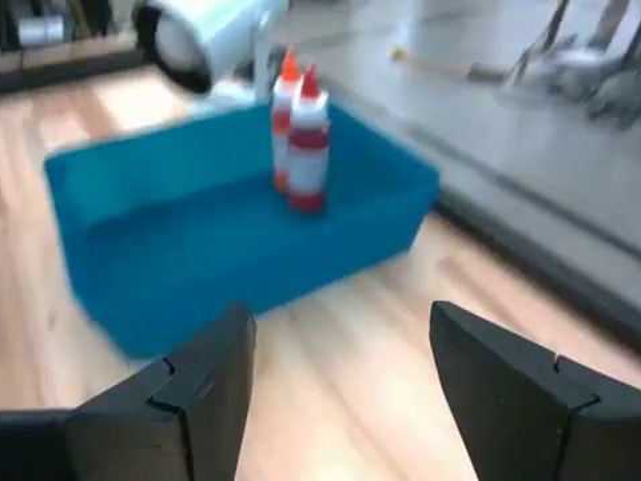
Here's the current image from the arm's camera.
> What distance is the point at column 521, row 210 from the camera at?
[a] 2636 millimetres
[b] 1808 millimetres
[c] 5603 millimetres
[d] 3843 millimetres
[b]
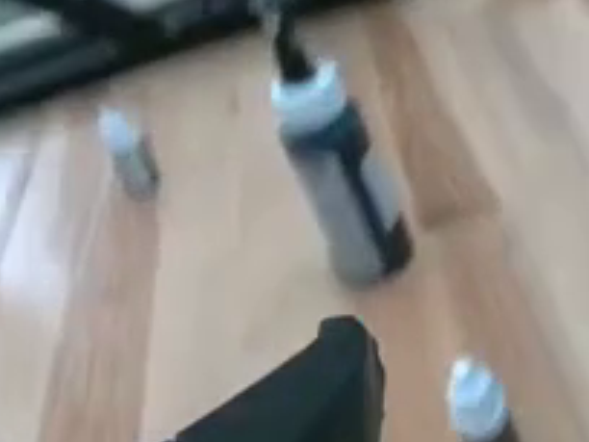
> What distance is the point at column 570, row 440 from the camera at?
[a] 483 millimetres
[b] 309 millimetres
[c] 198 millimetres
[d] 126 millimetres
[b]
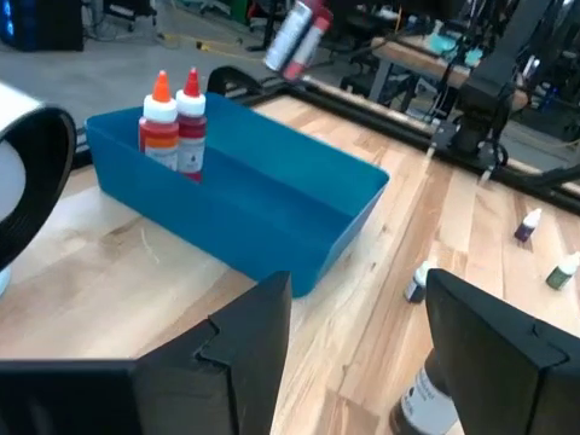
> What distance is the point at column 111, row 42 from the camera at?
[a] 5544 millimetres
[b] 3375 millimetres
[b]
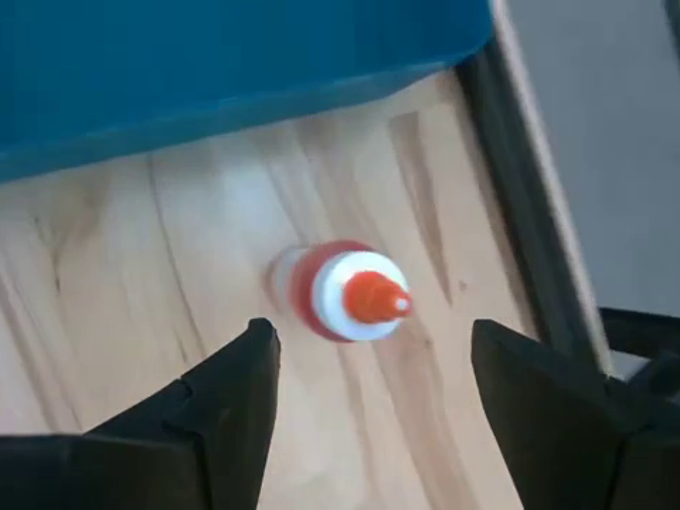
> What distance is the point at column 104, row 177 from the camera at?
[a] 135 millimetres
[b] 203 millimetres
[b]
